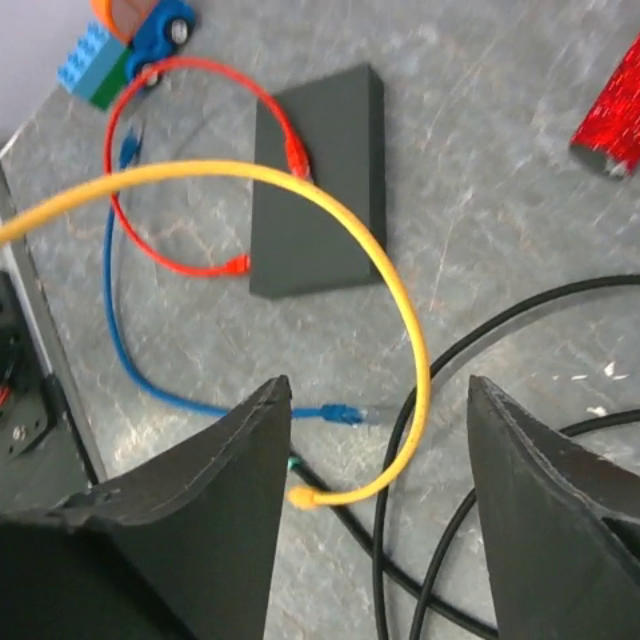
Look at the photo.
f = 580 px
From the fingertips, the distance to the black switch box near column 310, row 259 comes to 26.1 centimetres.
